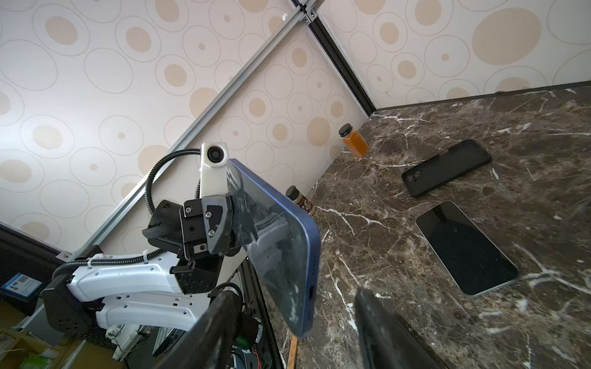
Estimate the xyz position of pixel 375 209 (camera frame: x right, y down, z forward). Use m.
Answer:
(0.192, 0.059, 0.493)

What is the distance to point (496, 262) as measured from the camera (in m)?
0.279

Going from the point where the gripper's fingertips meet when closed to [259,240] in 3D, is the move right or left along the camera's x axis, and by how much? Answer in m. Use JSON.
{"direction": "left", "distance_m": 0.025}

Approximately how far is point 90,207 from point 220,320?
2.486ft

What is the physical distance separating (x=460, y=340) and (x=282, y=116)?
0.684 m

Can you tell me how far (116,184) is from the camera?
0.601m

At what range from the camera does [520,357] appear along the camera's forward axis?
223mm

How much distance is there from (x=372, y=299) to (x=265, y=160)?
0.693 meters

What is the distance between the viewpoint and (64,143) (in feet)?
1.779

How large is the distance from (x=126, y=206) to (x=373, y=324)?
74.3cm

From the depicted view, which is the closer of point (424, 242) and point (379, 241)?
point (424, 242)

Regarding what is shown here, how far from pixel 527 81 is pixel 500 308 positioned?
0.442 metres

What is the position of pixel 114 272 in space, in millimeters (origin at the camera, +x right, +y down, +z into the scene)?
(-302, 140, 344)

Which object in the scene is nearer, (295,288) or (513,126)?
(295,288)

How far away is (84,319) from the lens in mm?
342

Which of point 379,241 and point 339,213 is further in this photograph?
point 339,213

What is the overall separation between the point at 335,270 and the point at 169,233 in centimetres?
34.2

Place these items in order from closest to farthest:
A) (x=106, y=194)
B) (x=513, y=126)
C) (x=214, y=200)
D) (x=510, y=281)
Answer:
(x=214, y=200) < (x=510, y=281) < (x=513, y=126) < (x=106, y=194)

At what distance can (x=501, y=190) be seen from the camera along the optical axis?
0.335 metres

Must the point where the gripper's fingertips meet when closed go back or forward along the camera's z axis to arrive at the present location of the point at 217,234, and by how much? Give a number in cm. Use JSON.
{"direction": "forward", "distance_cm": 13.3}

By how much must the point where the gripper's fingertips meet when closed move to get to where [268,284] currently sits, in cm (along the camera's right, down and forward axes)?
(-1.7, 1.4, 4.6)

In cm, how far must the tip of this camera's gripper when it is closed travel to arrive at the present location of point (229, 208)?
12.8

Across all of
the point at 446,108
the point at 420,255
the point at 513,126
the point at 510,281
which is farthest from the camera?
the point at 446,108

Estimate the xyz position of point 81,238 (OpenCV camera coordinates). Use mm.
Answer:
(-617, 151, 595)

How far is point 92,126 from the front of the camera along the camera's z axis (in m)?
0.556

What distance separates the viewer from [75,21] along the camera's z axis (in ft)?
1.666

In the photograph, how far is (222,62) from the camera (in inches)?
25.15
